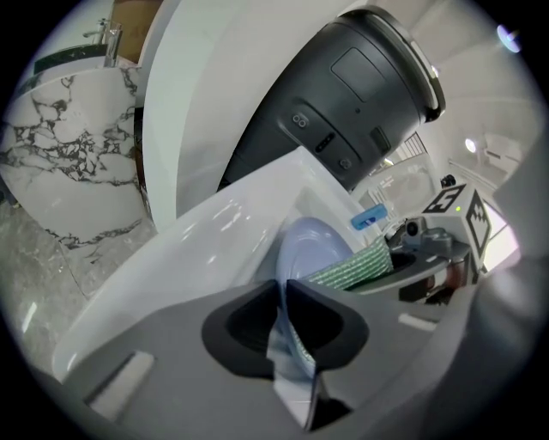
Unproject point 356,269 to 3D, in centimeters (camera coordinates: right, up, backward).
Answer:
(7.4, -4.7, -10.4)

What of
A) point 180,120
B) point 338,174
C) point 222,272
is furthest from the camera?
point 338,174

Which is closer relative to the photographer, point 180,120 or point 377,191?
point 180,120

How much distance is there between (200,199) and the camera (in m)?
0.477

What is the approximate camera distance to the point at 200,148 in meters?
0.272

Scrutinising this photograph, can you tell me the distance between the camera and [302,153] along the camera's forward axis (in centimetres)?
30.3

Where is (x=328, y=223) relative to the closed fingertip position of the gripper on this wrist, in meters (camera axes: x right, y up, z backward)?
(0.116, 0.041, -0.185)

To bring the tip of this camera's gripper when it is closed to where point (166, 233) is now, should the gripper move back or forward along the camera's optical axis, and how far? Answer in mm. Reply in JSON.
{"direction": "back", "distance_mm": 51}

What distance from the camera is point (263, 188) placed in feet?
0.455

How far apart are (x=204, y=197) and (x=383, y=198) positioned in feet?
3.064

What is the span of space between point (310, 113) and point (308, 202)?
1.010 ft

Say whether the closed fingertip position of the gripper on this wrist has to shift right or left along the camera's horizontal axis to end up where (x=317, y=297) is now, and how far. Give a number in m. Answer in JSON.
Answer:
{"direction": "right", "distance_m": 0.019}

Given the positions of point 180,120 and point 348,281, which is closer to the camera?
point 348,281

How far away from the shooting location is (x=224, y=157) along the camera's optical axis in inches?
16.30

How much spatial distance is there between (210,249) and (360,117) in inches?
20.80

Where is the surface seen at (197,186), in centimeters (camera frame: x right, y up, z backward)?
(-26.9, 11.1, -39.0)

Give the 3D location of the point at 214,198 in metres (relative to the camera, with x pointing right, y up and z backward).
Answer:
(-0.046, 0.015, -0.090)

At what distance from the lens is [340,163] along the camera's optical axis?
0.444 metres

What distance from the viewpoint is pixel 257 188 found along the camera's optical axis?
13.1 cm

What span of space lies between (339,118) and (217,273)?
0.506 meters

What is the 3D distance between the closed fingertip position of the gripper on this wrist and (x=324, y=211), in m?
0.214

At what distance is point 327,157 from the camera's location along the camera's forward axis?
43.5 cm

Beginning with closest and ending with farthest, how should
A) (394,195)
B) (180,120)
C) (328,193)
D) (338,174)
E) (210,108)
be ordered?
(180,120)
(210,108)
(328,193)
(338,174)
(394,195)

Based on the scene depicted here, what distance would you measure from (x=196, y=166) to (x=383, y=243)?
428 mm

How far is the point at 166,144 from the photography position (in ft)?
0.726

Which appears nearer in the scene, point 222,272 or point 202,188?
point 222,272

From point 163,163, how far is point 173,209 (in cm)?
15.9
